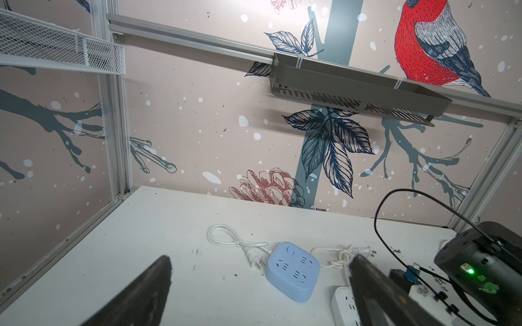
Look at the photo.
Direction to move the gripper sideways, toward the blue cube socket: right.
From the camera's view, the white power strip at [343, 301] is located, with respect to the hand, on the right.
